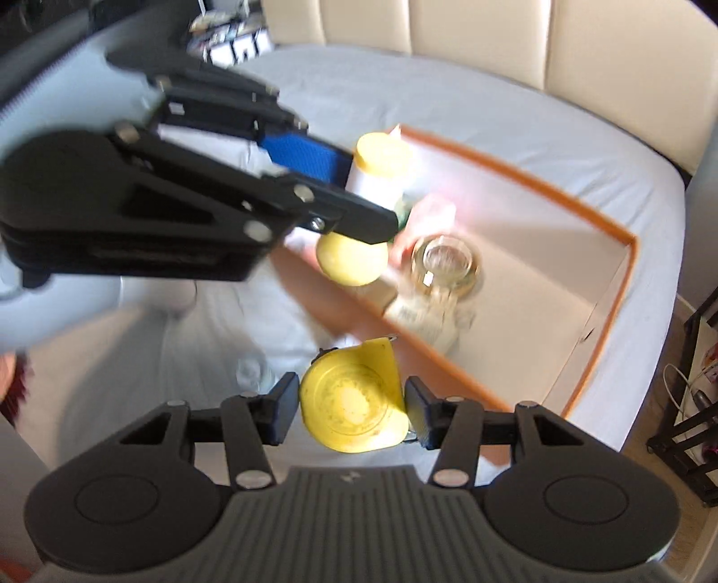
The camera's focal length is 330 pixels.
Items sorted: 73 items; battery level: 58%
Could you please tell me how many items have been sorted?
73 items

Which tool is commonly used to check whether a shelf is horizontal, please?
A spirit level

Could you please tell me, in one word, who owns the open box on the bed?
Unknown

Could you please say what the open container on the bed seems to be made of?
It seems to be made of cardboard.

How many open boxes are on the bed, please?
Just one

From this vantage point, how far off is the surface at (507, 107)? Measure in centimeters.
Somewhere near 65.1 centimeters.

